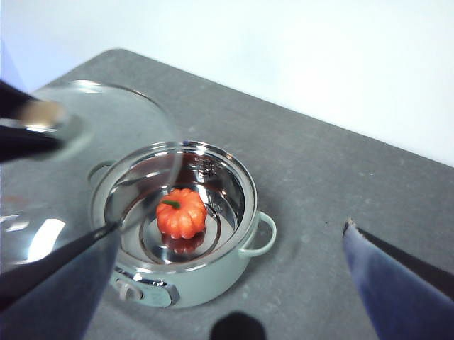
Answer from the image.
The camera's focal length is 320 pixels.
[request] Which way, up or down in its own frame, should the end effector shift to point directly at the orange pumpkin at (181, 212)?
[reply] Down.
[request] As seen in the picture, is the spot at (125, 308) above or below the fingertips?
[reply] Below.
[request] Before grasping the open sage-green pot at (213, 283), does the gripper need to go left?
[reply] Yes.
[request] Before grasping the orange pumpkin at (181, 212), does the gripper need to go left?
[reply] Yes.
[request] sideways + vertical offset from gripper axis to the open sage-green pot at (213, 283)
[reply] Left by 26 millimeters, down by 233 millimeters.
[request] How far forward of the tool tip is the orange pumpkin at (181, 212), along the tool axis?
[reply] 310 millimeters.
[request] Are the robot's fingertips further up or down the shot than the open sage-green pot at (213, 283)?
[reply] Up.
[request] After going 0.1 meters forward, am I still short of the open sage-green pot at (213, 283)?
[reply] Yes.
